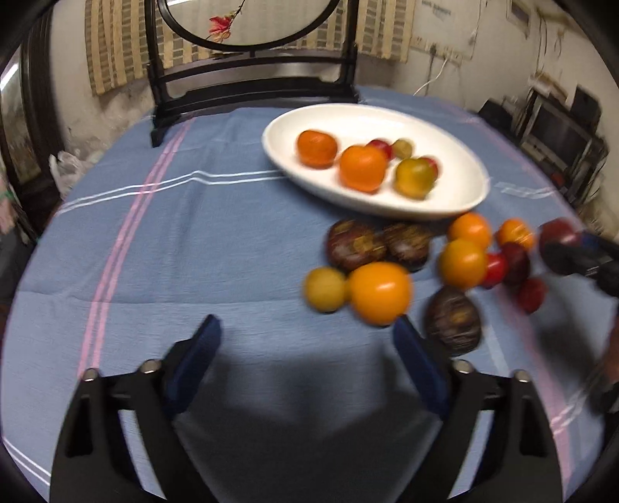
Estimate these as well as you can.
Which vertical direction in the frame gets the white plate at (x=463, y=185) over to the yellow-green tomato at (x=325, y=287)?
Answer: Down
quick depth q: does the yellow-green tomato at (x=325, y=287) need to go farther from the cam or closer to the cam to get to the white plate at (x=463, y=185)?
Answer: Farther
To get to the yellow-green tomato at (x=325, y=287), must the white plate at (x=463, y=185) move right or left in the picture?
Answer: Left
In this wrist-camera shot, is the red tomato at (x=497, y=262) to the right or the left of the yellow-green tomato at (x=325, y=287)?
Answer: Right
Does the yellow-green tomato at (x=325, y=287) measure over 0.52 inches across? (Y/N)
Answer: Y
